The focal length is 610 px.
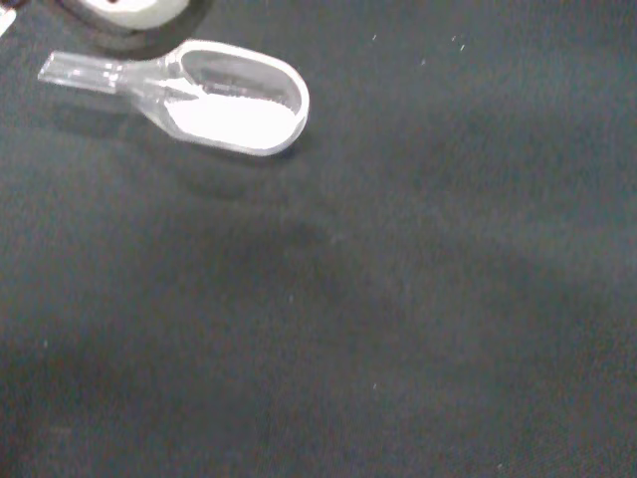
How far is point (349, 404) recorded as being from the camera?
172mm

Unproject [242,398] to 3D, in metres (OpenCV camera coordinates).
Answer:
(-0.023, 0.046, 0.175)

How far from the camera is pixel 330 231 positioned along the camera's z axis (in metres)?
0.20

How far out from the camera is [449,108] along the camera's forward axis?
23.2 cm

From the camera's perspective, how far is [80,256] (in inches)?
7.96

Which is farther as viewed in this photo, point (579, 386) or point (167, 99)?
point (167, 99)

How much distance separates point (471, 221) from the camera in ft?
0.67

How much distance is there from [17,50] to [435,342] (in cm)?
20.9

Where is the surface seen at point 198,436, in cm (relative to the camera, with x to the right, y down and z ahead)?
(-3.4, 5.5, 16.9)

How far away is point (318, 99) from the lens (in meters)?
0.24

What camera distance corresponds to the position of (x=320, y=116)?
0.23 m

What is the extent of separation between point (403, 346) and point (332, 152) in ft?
0.26

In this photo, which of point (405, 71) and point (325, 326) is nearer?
point (325, 326)

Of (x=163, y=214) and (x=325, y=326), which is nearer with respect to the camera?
(x=325, y=326)

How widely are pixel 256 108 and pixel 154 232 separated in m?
0.06

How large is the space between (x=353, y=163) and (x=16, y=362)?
0.13 meters

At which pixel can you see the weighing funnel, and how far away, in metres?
(229, 101), 0.231 metres

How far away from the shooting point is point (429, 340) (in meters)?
0.18
